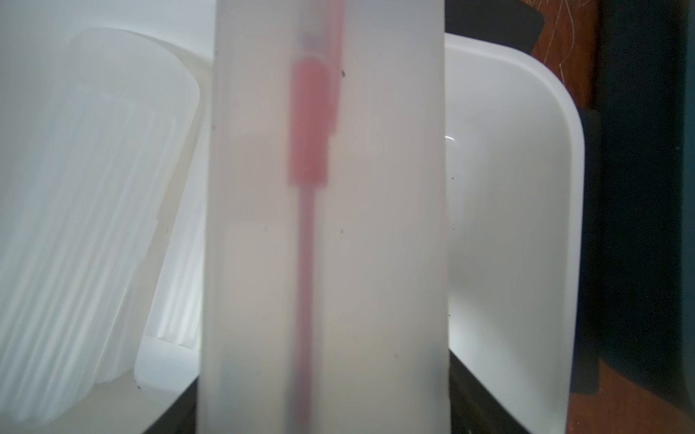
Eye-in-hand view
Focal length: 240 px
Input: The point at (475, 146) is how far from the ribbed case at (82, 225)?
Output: 10.7 inches
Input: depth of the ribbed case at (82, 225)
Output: 6.3 inches
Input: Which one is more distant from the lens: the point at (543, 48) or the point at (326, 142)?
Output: the point at (543, 48)
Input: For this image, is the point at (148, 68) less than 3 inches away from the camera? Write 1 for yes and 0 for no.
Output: 0
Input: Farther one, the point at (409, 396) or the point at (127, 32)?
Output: the point at (127, 32)
